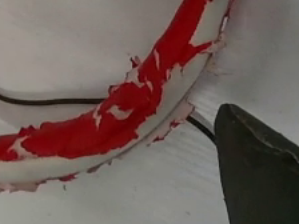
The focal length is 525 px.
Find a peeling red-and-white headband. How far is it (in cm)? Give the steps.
Location: (146, 71)
Edge pixels: (16, 190), (235, 0)
Apparent span = sqrt((235 - 16)**2 + (190 - 0)**2) = 290 px
Actual span ~ 11.9 cm
Distance = focal length * actual span / apparent span = 525 * 11.9 / 290 = 21.5 cm
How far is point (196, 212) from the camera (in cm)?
23.5
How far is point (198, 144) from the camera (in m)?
0.229
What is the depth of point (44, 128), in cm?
22.0
